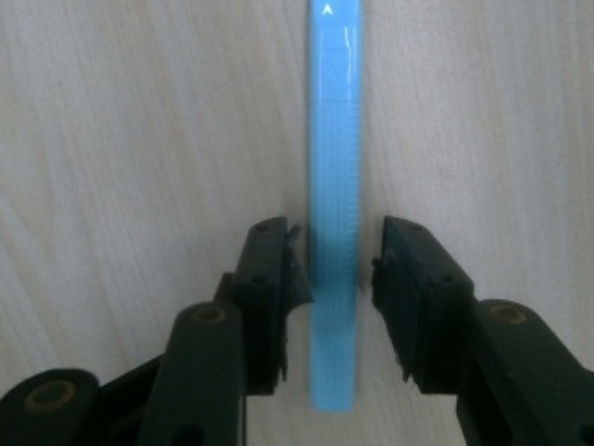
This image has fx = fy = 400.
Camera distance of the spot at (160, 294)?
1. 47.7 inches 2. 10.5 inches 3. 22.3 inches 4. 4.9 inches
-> 4.
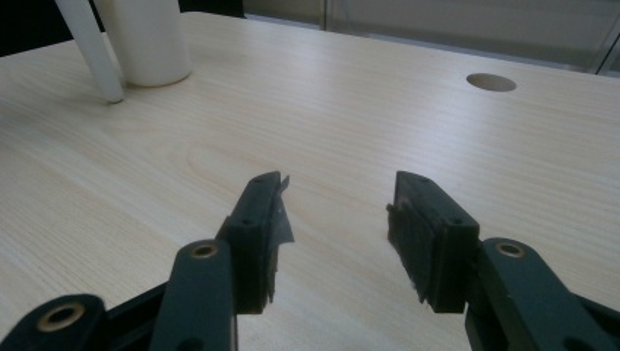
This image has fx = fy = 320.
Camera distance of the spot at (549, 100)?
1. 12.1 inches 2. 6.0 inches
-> 1.
